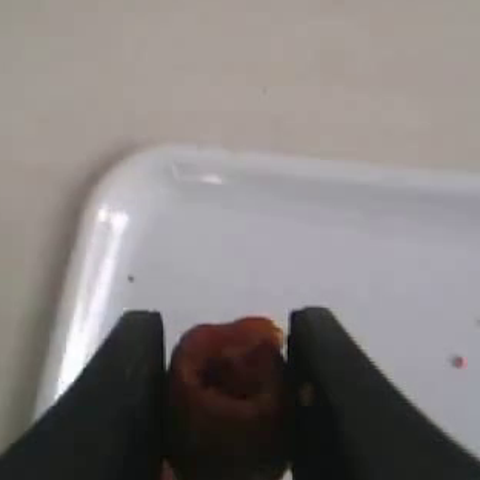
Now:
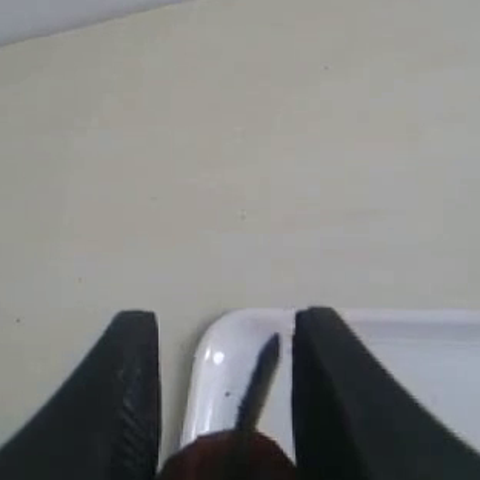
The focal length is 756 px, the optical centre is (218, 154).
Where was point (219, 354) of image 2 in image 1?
[121, 216]
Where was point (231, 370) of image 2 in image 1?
[140, 241]
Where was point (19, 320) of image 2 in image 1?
out of view
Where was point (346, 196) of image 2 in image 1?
out of view
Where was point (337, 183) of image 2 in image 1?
out of view
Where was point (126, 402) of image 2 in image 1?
on the gripper
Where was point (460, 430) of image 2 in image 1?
out of view
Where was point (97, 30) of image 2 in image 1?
out of view
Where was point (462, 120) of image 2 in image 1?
out of view
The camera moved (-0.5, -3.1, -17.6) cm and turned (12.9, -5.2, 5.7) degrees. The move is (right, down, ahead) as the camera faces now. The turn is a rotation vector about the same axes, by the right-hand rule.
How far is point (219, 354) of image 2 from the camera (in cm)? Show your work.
Same point in image 1: (121, 216)
Lens distortion: small
Without the rotation = (121, 216) rotated by (-12.9, 5.2, -5.7) degrees = (203, 399)
Parallax in y = 399 − 354 = 45 px
Pixels from centre = 399 − 154 = 245 px
Depth = (focal length × move down − pixels from centre × move ahead) / parallax = (756 × (-3.1) − 245 × (-17.6)) / 45 = (-2343.6 − (-4312)) / 45 = 1968.4 / 45 = 43.7 cm
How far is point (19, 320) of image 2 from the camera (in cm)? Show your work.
Same point in image 1: out of view, so can't triangulate
Depth by eye ≈ 51.7 cm
